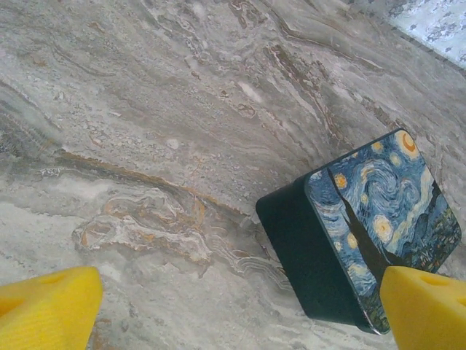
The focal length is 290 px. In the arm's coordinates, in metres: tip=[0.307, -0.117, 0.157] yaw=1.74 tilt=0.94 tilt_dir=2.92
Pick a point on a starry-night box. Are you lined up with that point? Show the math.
Starry-night box: pixel (364, 219)
Where the gripper would land if lowered vertically: (150, 289)
Error right in the image ≈ 0.147 m
Error up in the image ≈ 0.053 m
Image right, in the arm's axes = (cos(yaw), sin(yaw)) = (cos(1.74), sin(1.74)) = (-0.168, 0.986)
Image up, in the arm's axes = (-sin(yaw), cos(yaw)) = (-0.986, -0.168)
Move = error right · image right + error up · image up = 0.147 · (-0.168, 0.986) + 0.053 · (-0.986, -0.168) = (-0.077, 0.136) m
New position = tip + move = (0.307, -0.117) + (-0.077, 0.136) = (0.230, 0.019) m
Length of the move = √((-0.077)² + 0.136²) = 0.156 m
Lined up (within 0.02 m)? 0.156 ≥ 0.02, so no
